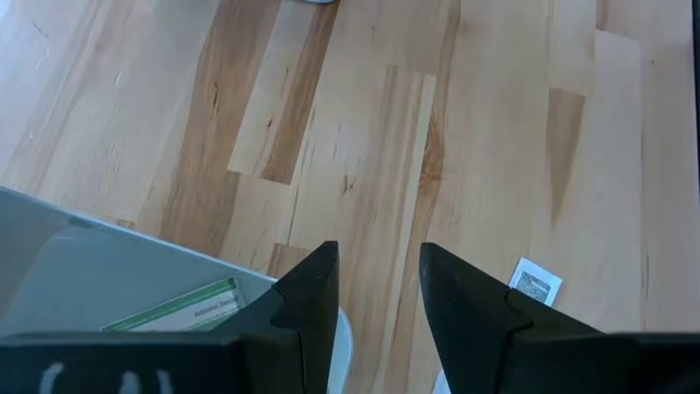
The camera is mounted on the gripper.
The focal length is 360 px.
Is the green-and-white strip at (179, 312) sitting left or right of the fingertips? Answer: left
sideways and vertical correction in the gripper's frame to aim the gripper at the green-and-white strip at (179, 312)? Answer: left 11.4 centimeters, down 8.0 centimeters
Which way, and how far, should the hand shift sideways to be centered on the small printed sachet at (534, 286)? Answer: right 11.6 centimeters
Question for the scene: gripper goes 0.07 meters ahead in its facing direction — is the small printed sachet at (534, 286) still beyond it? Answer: yes
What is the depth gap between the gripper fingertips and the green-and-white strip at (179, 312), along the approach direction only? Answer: about 7.8 centimeters
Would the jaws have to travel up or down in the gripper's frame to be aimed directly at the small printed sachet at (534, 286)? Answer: down
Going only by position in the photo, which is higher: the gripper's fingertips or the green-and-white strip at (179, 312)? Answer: the gripper's fingertips
